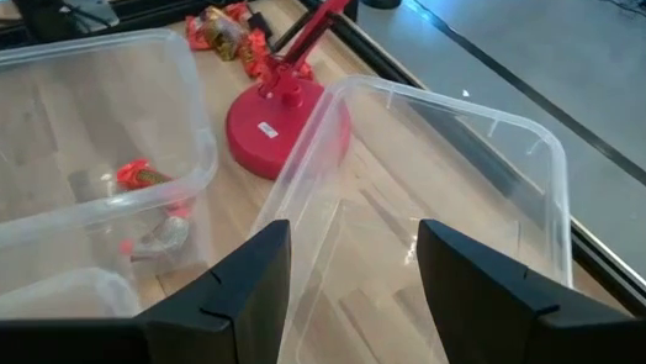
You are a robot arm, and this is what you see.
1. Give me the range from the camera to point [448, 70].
78.4 inches.
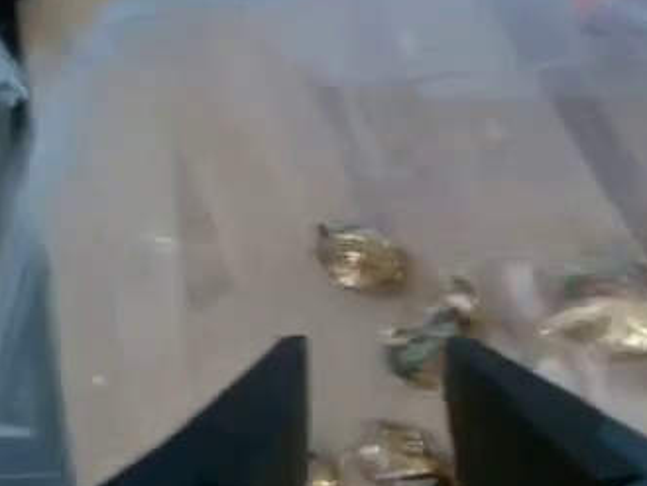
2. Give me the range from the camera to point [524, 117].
11.1 inches.
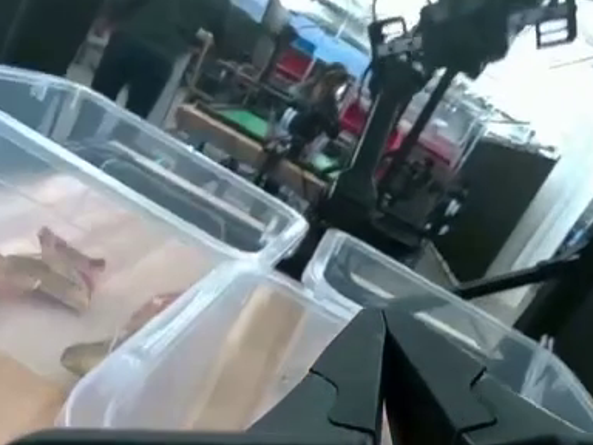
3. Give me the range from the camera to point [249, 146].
75.1 inches.
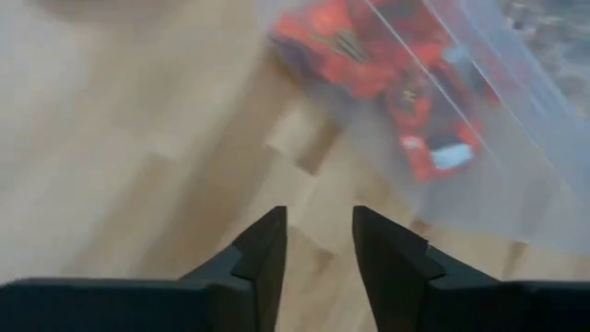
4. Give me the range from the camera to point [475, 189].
10.5 inches.
